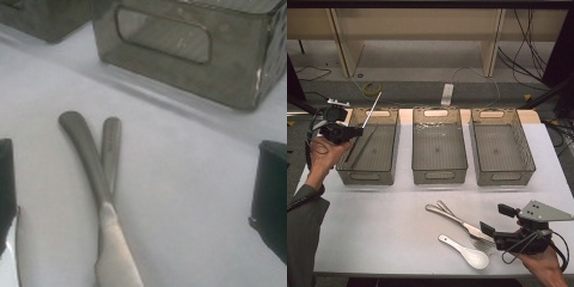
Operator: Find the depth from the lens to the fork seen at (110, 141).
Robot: 26.1 centimeters
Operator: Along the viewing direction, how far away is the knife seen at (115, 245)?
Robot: 19.3 centimeters
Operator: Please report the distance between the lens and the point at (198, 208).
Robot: 22.2 centimeters
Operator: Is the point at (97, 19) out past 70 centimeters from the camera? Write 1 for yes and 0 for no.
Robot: 0
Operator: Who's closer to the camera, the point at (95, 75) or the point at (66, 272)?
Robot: the point at (66, 272)
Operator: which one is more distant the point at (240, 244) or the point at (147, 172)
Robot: the point at (147, 172)
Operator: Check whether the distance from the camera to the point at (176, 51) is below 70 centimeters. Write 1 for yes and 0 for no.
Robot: 1
